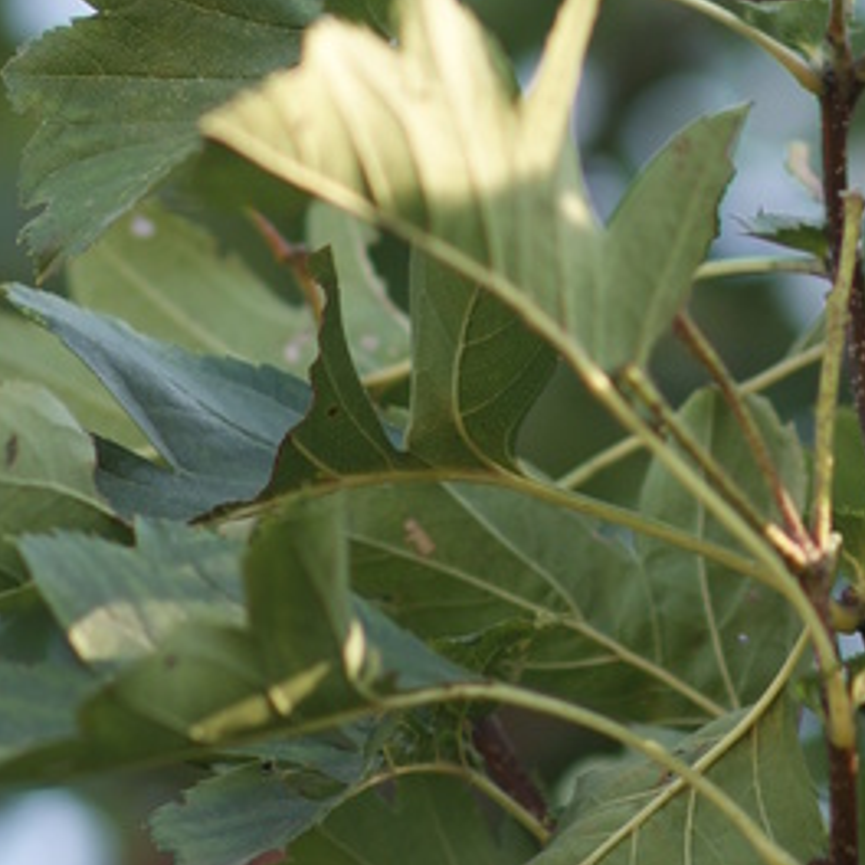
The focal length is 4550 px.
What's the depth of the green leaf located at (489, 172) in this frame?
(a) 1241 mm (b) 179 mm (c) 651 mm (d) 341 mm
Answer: (d) 341 mm
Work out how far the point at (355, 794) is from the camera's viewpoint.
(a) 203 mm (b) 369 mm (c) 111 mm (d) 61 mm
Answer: (b) 369 mm
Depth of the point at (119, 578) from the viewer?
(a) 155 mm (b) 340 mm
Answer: (b) 340 mm
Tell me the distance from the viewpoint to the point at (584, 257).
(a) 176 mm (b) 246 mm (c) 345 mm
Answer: (c) 345 mm
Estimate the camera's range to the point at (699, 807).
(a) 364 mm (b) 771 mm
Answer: (a) 364 mm
